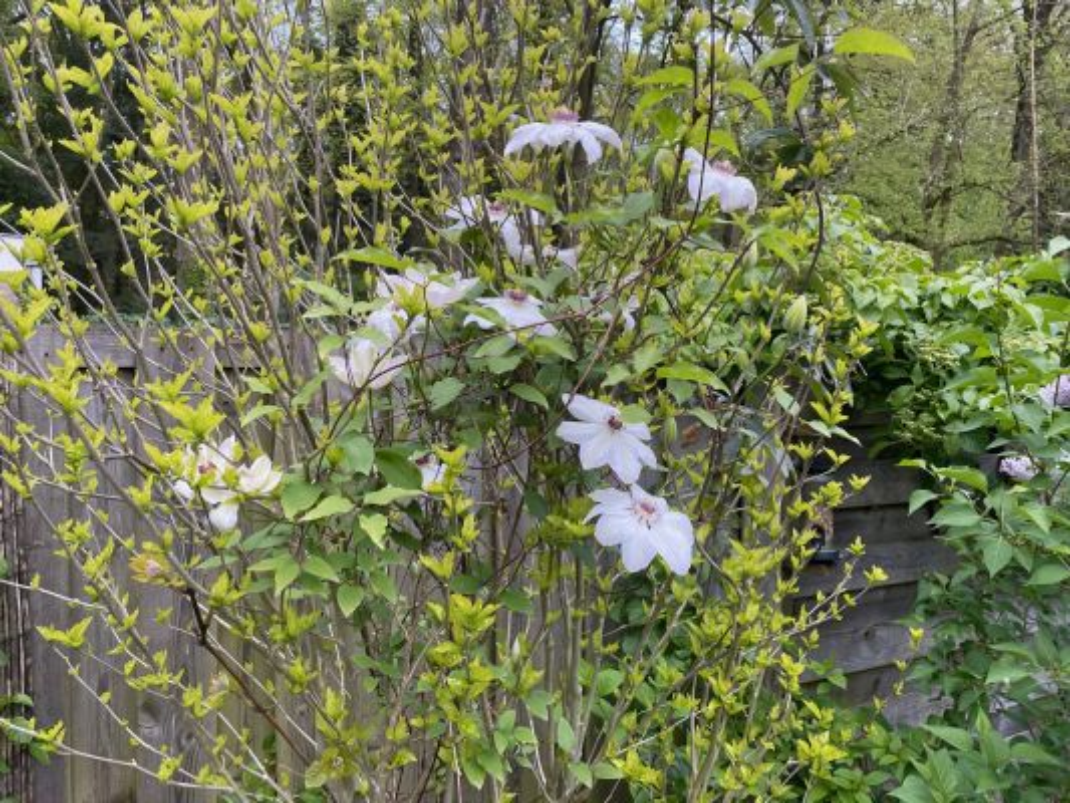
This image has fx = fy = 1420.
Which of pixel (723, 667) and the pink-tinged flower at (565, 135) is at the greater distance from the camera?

pixel (723, 667)

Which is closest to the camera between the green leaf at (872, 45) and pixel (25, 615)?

green leaf at (872, 45)

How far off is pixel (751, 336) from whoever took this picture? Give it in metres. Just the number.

2.05

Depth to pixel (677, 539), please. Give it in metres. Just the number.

1.77

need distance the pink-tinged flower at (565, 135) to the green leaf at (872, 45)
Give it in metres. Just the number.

0.38

